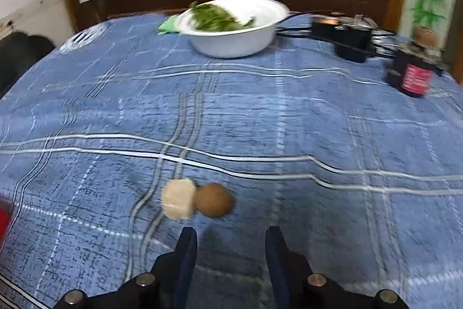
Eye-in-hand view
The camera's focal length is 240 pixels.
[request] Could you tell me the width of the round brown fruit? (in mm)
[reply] 23 millimeters
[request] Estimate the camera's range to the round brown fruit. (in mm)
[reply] 133 millimeters
